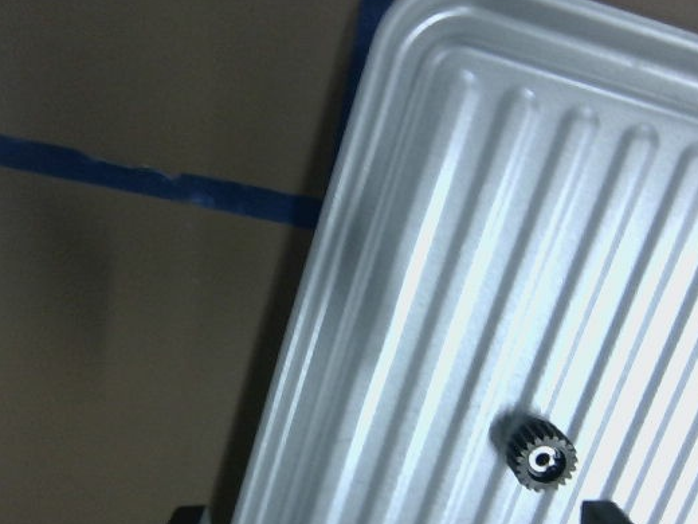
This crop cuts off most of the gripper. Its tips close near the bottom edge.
Tell me the gap between the fingertips and the ridged metal tray at [450, 242].
=> It's 3 in.
Forward gap along the gripper's axis between gripper tips and the tray gear at [541, 458]?
=> Approximately 2 in.
Could you work out how far sideways the hand must move to line up with the tray gear at [541, 458]?
=> Approximately 2 in right.
